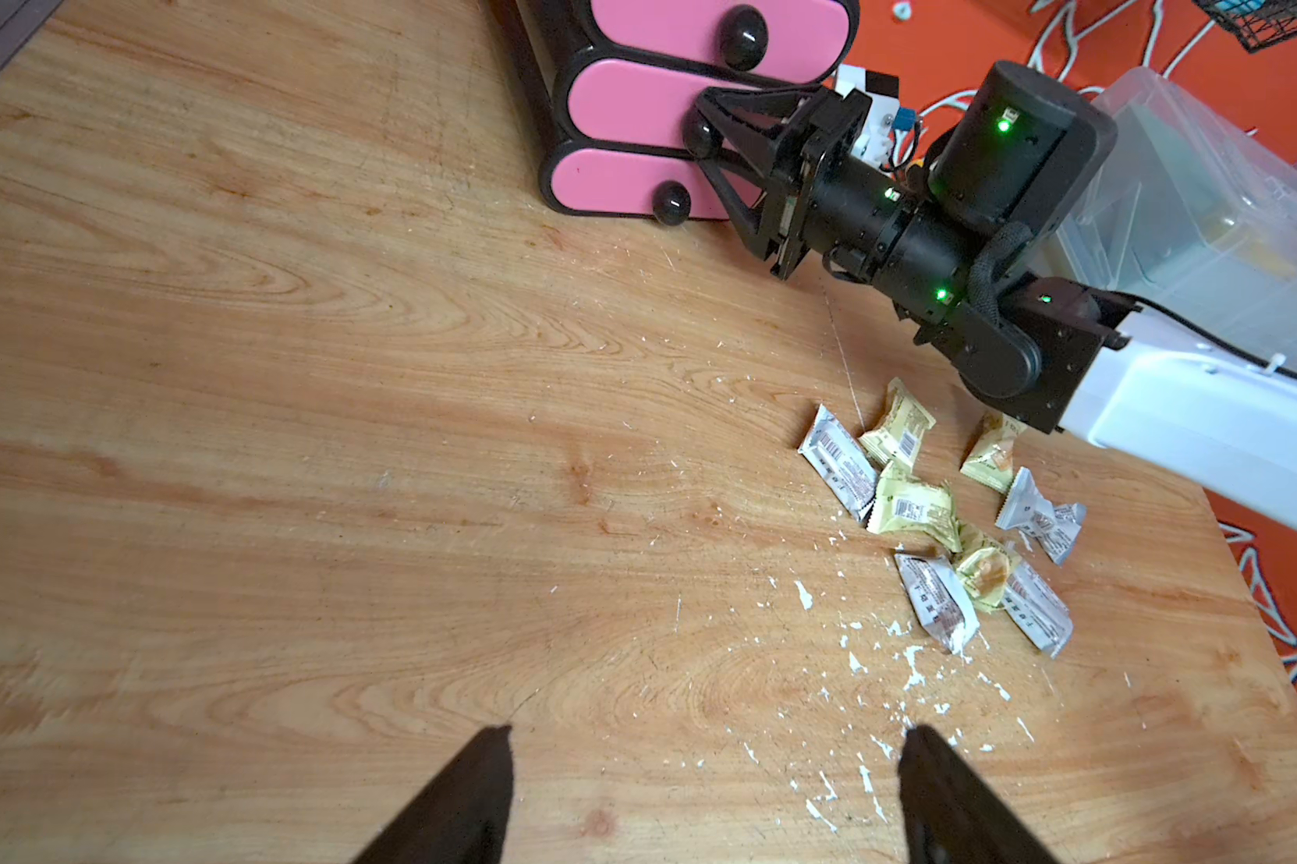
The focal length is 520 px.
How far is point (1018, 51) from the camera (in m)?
0.52
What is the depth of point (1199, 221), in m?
0.42
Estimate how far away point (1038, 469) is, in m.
0.52
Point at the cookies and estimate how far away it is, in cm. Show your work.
Pixel: (913, 508)
Opposite edges: (876, 492), (955, 512)
Apparent size = √((955 - 876)² + (512 - 492)²) = 81 px
Real size ≈ 6.4 cm
Depth = focal length × real size / apparent size = 520 × 6.4 / 81 = 41.1 cm
